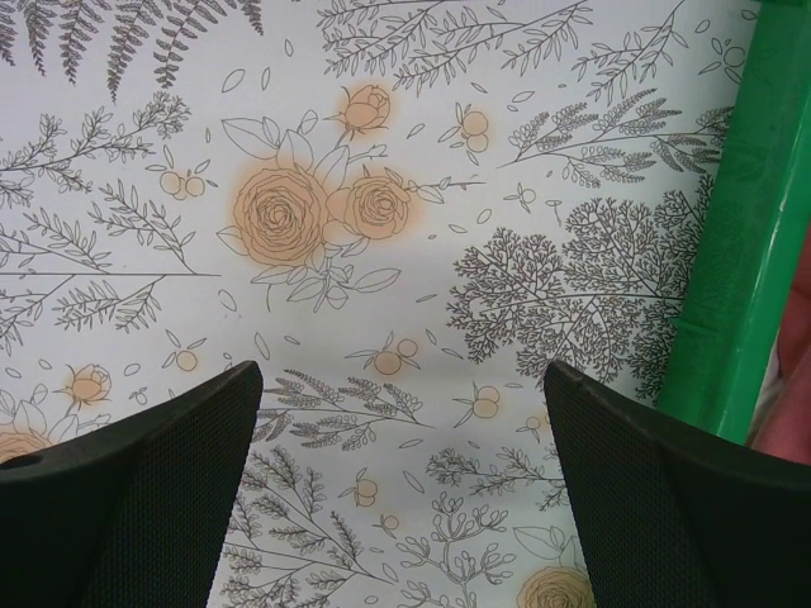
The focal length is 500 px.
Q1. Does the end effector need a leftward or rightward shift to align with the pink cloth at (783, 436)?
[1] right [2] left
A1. [1]

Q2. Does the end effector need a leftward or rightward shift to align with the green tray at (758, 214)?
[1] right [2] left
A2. [1]

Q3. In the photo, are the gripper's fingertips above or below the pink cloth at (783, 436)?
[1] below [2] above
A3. [2]

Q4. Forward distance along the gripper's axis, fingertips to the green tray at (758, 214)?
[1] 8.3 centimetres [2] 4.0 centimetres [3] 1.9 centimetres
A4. [2]

